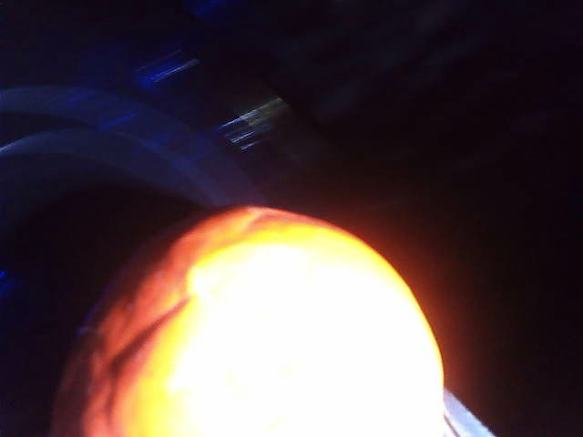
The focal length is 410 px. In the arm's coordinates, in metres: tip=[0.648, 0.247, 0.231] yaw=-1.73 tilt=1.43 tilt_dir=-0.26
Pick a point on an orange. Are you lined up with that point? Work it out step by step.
Orange: at (265, 338)
Where the gripper would land if it went straight down: (257, 378)
Error right in the image ≈ -0.007 m
Error up in the image ≈ 0.003 m
Image right, in the arm's axes = (cos(yaw), sin(yaw)) = (cos(-1.73), sin(-1.73)) = (-0.159, -0.987)
Image up, in the arm's axes = (-sin(yaw), cos(yaw)) = (0.987, -0.159)
Move = error right * image right + error up * image up = -0.007 * (-0.159, -0.987) + 0.003 * (0.987, -0.159) = (0.004, 0.006) m
Target = tip + move = (0.648, 0.247) + (0.004, 0.006) = (0.652, 0.253) m
Distance to move = sqrt(0.004^2 + 0.006^2) = 0.007 m
Lined up (within 0.02 m)? 0.007 < 0.02, so yes
